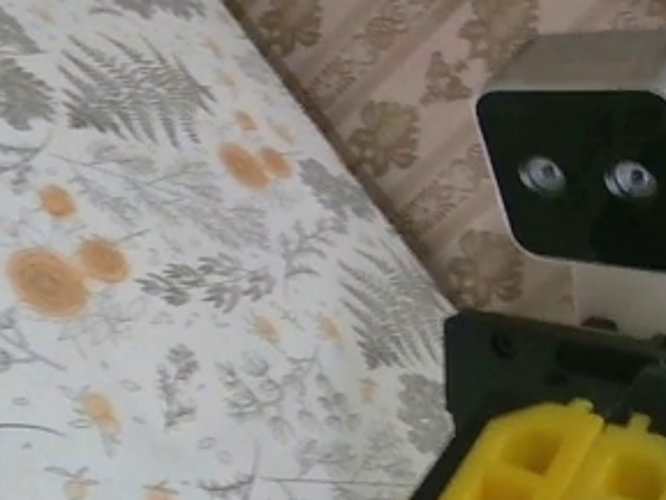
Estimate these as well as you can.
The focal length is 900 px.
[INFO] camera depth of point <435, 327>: 66.4 centimetres
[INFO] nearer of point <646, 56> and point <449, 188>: point <646, 56>
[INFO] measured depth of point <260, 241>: 57.3 centimetres
